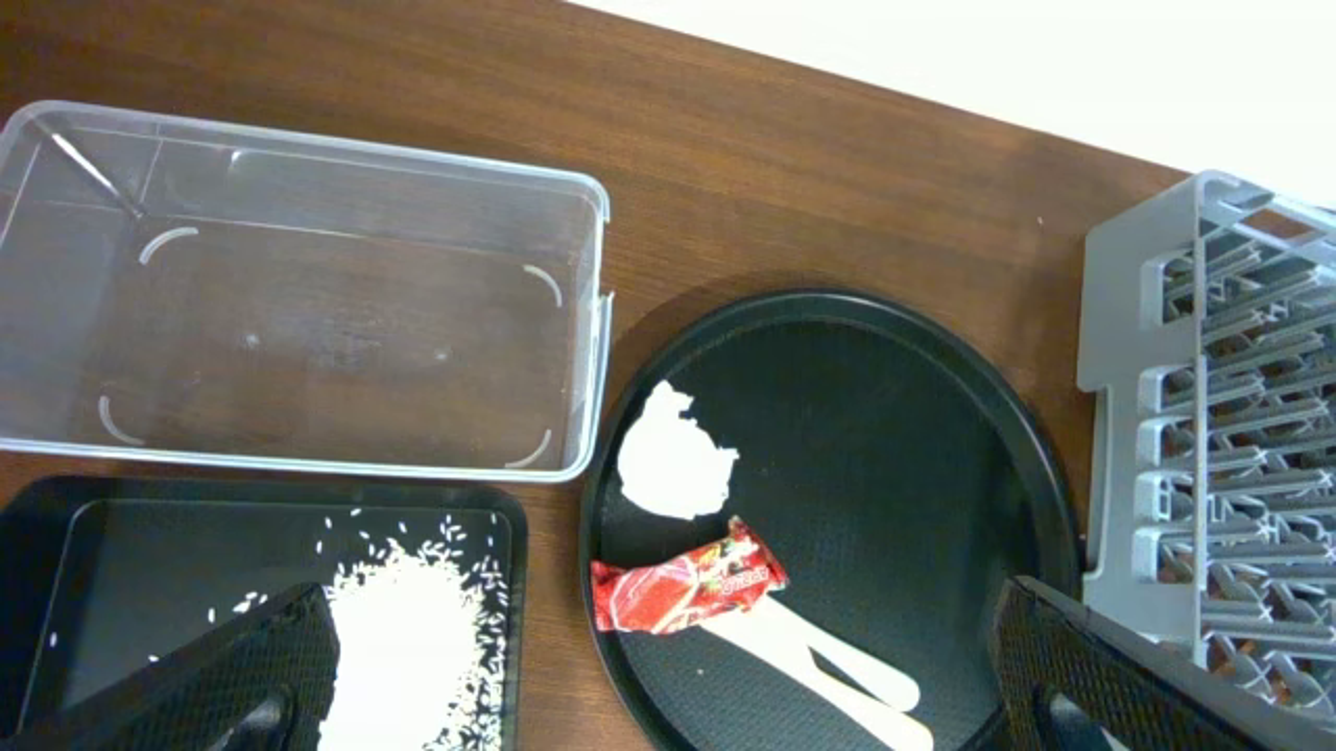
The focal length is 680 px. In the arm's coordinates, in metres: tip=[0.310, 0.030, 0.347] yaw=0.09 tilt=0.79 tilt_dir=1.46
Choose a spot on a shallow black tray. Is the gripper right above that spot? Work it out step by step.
Shallow black tray: pixel (132, 553)
Spot straight below the gripper: (561, 598)
Offset right in the picture: about -0.247 m
Offset up in the picture: about 0.021 m
Picture right, in the arm's axes = (cos(yaw), sin(yaw)) = (cos(0.09), sin(0.09)) = (0.996, 0.090)
Picture up, in the arm's axes = (-sin(yaw), cos(yaw)) = (-0.090, 0.996)
Move = offset right * picture right + offset up * picture up = -0.247 * (0.996, 0.090) + 0.021 * (-0.090, 0.996) = (-0.248, -0.001) m
New position = tip + move = (0.310, 0.030) + (-0.248, -0.001) = (0.062, 0.029) m
Length of the move = sqrt((-0.248)^2 + (-0.001)^2) = 0.248 m
Lined up (within 0.02 m)? 0.248 >= 0.02, so no
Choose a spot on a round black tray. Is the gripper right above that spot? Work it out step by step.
Round black tray: pixel (898, 487)
Spot straight below the gripper: (561, 598)
Offset right in the picture: about 0.243 m
Offset up in the picture: about 0.080 m
Picture right, in the arm's axes = (cos(yaw), sin(yaw)) = (cos(0.09), sin(0.09)) = (0.996, 0.090)
Picture up, in the arm's axes = (-sin(yaw), cos(yaw)) = (-0.090, 0.996)
Move = offset right * picture right + offset up * picture up = 0.243 * (0.996, 0.090) + 0.080 * (-0.090, 0.996) = (0.235, 0.102) m
New position = tip + move = (0.310, 0.030) + (0.235, 0.102) = (0.545, 0.132) m
Length of the move = sqrt(0.235^2 + 0.102^2) = 0.256 m
Lined up (within 0.02 m)? 0.256 >= 0.02, so no
